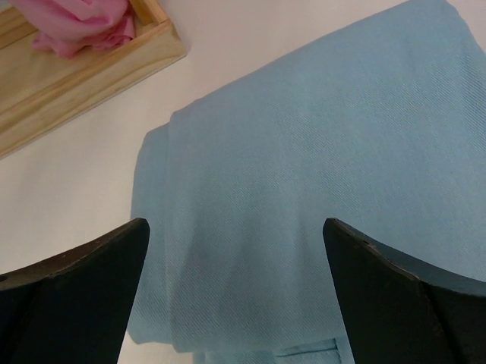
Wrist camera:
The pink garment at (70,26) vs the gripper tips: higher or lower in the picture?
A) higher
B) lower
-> A)
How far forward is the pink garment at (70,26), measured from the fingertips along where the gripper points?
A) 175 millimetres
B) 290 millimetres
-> B)
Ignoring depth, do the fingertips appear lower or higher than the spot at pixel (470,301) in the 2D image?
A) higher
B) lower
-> A)
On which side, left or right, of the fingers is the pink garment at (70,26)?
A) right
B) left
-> B)
